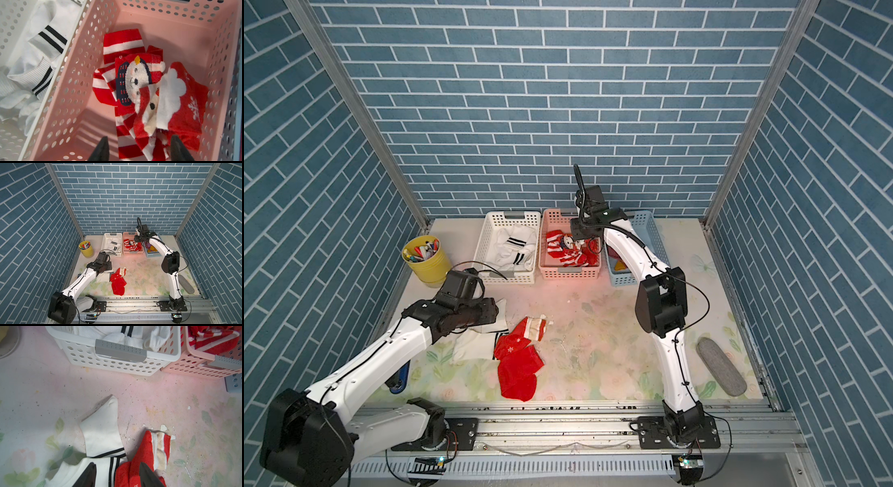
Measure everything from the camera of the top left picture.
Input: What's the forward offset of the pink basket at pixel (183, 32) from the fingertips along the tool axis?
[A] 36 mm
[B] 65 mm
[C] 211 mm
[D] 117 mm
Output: C
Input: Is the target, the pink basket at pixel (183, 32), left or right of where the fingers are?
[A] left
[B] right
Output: B
